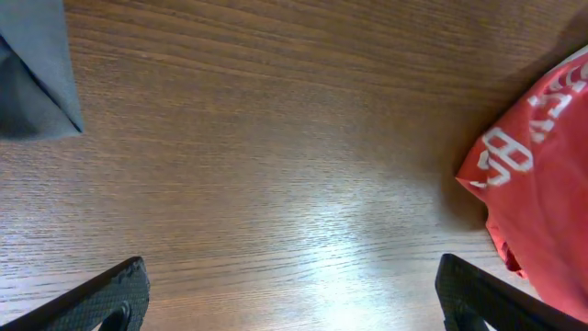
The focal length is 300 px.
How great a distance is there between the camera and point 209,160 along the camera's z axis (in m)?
0.20

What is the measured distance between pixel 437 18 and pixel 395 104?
6.2 centimetres

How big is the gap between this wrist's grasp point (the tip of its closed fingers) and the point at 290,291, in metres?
0.19

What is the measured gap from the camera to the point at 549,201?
0.23 meters

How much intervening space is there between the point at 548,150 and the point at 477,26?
0.11 m

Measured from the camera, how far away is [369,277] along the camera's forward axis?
29.3 cm

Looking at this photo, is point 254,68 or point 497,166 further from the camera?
point 497,166

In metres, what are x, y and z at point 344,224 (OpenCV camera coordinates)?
(0.042, 0.050, 0.253)

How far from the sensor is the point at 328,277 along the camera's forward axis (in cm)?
27.5

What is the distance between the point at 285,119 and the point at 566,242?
0.788 ft

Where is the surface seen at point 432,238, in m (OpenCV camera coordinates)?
(0.137, 0.072, 0.296)

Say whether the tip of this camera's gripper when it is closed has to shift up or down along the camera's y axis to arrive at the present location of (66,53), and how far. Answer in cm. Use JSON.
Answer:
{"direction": "up", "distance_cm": 7.3}

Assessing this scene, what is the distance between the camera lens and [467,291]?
7.9 cm

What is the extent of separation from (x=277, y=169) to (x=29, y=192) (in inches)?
5.84

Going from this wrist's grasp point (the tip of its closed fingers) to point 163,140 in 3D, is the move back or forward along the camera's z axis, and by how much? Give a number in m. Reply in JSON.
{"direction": "forward", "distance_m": 0.086}

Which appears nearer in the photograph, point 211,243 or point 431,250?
point 211,243

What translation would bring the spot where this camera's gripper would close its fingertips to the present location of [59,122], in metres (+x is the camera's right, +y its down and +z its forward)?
(-0.084, -0.049, 0.011)

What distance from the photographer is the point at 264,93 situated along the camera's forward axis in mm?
187

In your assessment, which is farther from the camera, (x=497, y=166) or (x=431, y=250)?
(x=431, y=250)

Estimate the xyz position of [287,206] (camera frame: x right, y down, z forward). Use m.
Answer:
(-0.006, 0.031, 0.228)

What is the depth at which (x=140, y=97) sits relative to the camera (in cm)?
16.8

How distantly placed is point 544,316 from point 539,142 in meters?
0.23

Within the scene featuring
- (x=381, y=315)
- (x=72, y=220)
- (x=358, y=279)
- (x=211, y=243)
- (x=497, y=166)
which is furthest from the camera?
(x=381, y=315)

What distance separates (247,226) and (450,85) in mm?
188

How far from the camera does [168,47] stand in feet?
0.53

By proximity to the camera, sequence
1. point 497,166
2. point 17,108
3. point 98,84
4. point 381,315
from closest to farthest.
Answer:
point 17,108 < point 98,84 < point 497,166 < point 381,315

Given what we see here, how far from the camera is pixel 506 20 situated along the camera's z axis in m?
0.22
